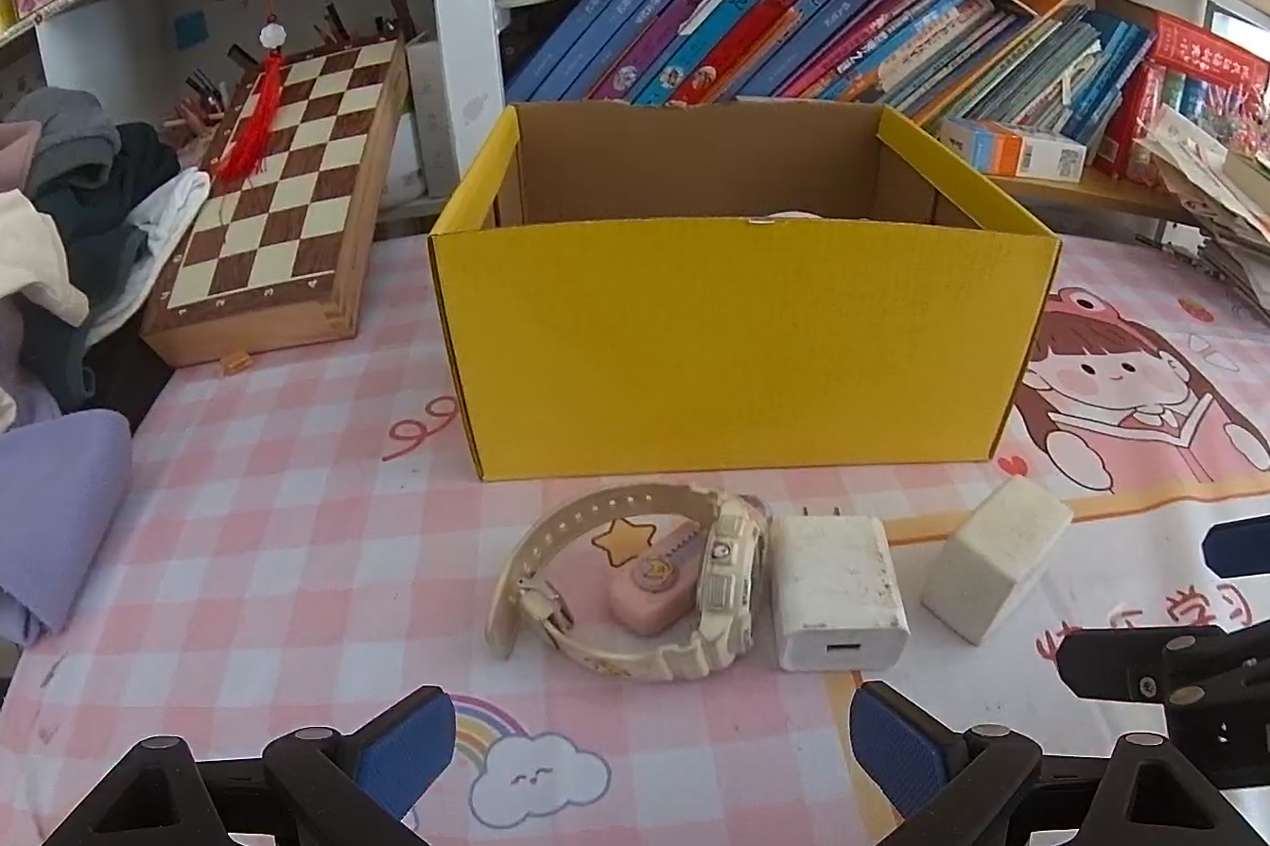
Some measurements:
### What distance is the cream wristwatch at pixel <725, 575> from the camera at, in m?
0.211 m

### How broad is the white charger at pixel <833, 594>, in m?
0.044 m

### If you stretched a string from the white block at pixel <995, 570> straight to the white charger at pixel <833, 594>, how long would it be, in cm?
5.7 cm

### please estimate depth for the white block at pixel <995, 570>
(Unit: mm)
218 mm

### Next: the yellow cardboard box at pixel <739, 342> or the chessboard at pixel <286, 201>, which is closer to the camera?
the yellow cardboard box

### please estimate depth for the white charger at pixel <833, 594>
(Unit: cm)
22.8 cm

